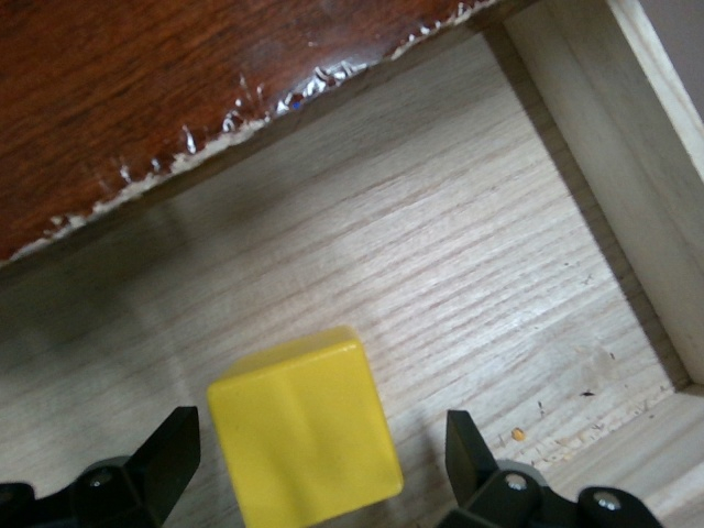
the block located at (306, 430) depth estimate (inches) ... 5.0
distance from the spot at (295, 229) to the block located at (306, 430) (inches) ... 3.2
range to the spot at (246, 73) (inches) ... 3.6
the spot at (332, 294) vs the spot at (321, 374) nearer ... spot at (321, 374)
